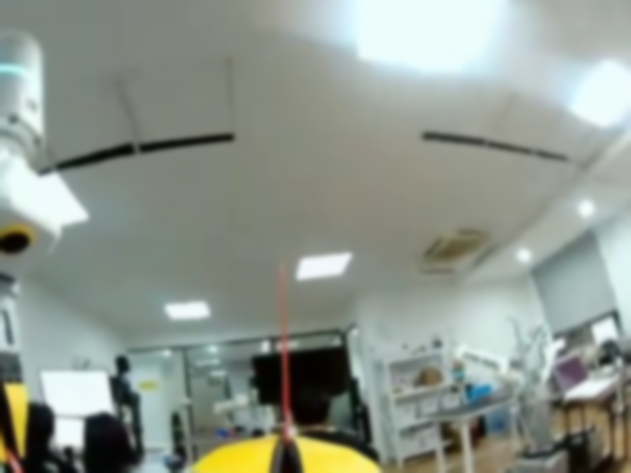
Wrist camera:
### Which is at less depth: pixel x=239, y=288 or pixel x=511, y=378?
Pixel x=511, y=378.

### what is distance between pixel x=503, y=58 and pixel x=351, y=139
1.15 m.

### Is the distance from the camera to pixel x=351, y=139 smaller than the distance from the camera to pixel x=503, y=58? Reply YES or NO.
NO.

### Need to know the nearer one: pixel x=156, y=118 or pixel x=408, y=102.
Pixel x=156, y=118.

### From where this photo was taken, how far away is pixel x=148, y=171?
2.05 m.

